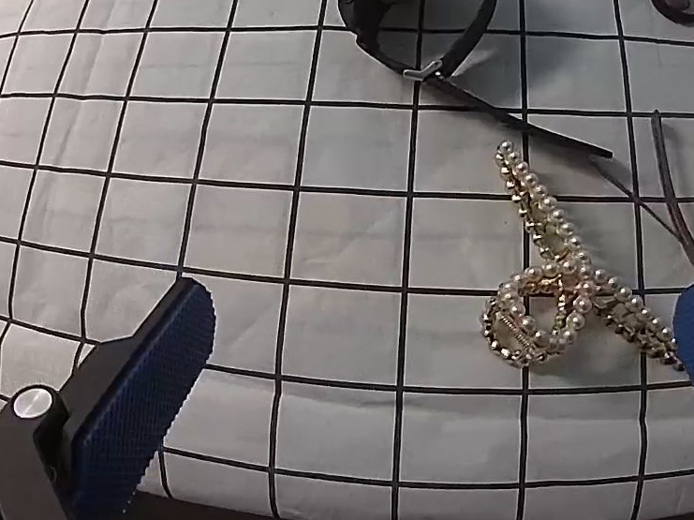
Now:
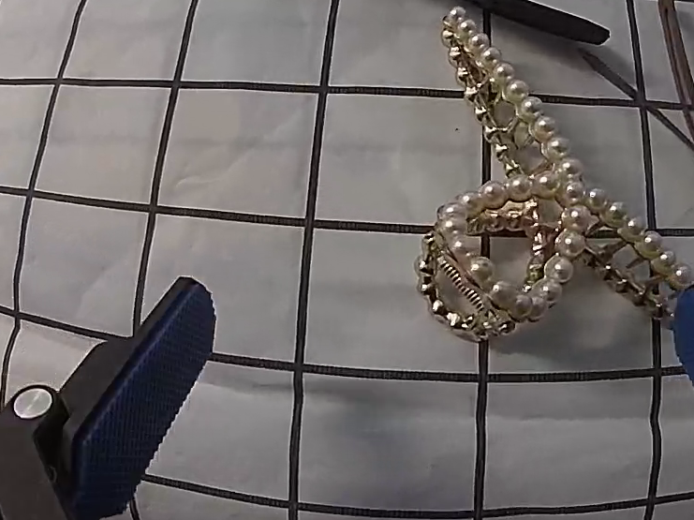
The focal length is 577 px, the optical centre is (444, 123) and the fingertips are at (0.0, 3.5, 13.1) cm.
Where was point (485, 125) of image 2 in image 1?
[526, 221]
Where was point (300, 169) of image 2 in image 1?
[396, 252]
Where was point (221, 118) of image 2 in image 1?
[333, 215]
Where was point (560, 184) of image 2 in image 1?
[576, 267]
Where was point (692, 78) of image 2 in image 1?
[672, 178]
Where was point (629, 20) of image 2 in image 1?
[629, 135]
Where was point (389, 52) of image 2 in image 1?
[455, 165]
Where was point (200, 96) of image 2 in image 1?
[316, 197]
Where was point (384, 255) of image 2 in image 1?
[456, 310]
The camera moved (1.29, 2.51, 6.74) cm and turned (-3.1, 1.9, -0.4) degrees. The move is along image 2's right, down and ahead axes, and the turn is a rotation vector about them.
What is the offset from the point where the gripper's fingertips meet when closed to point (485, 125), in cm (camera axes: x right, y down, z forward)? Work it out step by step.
Match in image 1: (526, 221)
Lens distortion: small
With the camera's turn undone = (526, 221) rotated by (3.1, -1.9, 0.4) degrees = (505, 189)
Disparity in y = 189 - 125 = 64 px
Pixels from centre = 189 - 123 = 66 px
Depth = (focal length × move down - pixels from centre × move ahead) / disparity = (577 × 2.51 - 66 × 6.74) / 64 = (1448.27 - 444.84) / 64 = 1003.43 / 64 = 15.7 cm
Right of the camera = (x - centre x) × depth / focal length = (485 - 444) × 15.7 / 577 = 1.1 cm
Down from the camera = (y - centre y) × depth / focal length = (125 - 123) × 15.7 / 577 = 0.1 cm
Offset = (right, down, depth) - fingertips = (1.1, 0.1, 15.7) - (0.0, 3.5, 13.1) = (1.1, -3.4, 2.6) cm
Between the fingers? no
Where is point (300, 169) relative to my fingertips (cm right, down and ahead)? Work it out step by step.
Match in image 1: (396, 252)
Lens distortion: small
With the camera's turn undone = (396, 252) rotated by (3.1, -1.9, 0.4) degrees = (376, 220)
Disparity in x = 376 - 300 = 76 px
Pixels from centre = 376 - 444 = -68 px
Depth = (focal length × move right - pixels from centre × move ahead) / disparity = (577 × 1.29 - (-68) × 6.74) / 76 = (744.33 - (-458.32)) / 76 = 1202.65 / 76 = 15.8 cm
Right of the camera ≈ -4.1 cm
Down from the camera ≈ 1.3 cm
Offset = (right, down, depth) - fingertips = (-4.1, 1.3, 15.8) - (0.0, 3.5, 13.1) = (-4.1, -2.2, 2.7) cm
Between the fingers? no
